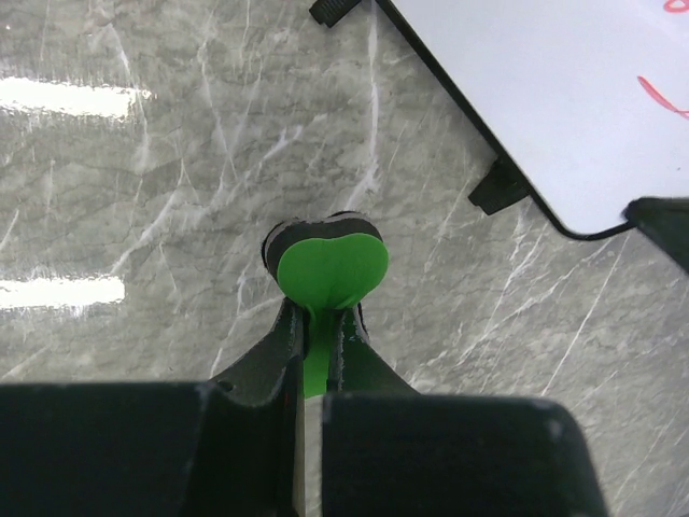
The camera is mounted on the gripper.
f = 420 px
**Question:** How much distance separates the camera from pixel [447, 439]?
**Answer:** about 3.3 cm

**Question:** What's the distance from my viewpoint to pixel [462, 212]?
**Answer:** about 28.5 cm

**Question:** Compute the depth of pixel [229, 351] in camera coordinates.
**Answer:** about 25.3 cm

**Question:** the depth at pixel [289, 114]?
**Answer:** about 22.4 cm

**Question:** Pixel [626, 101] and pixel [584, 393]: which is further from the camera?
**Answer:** pixel [584, 393]

